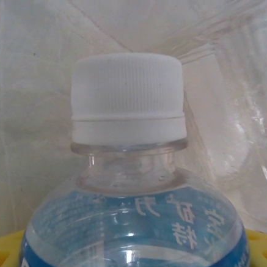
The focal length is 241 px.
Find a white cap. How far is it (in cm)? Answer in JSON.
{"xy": [126, 98], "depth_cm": 6.8}
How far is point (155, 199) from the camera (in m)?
0.066
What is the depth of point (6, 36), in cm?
8.8
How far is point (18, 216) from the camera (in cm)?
9.6
